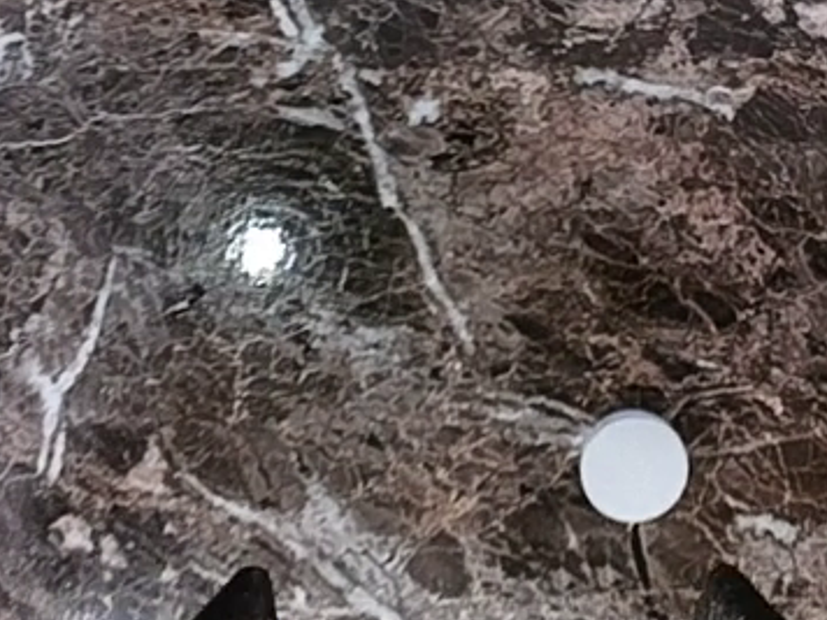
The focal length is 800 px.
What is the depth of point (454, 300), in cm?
19.6
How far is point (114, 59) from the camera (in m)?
0.227
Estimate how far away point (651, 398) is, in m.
0.184
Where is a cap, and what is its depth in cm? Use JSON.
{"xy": [635, 467], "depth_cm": 16.2}
